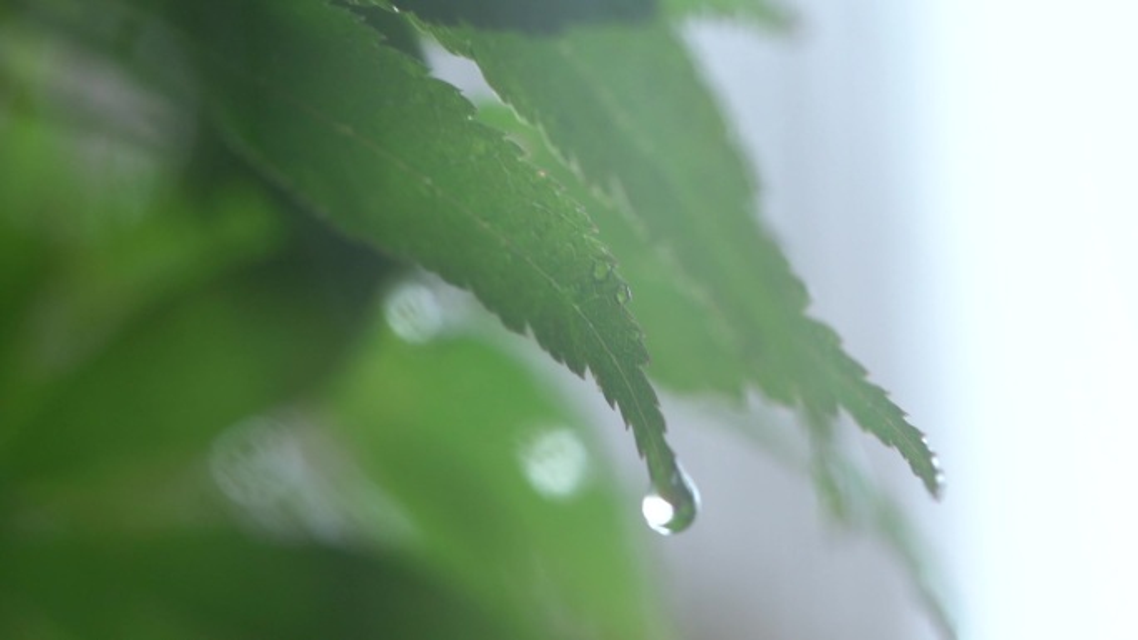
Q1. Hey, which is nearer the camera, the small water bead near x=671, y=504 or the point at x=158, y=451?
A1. the small water bead near x=671, y=504

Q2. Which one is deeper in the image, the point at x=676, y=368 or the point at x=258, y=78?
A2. the point at x=676, y=368

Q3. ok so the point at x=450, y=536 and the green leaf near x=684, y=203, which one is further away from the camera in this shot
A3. the point at x=450, y=536

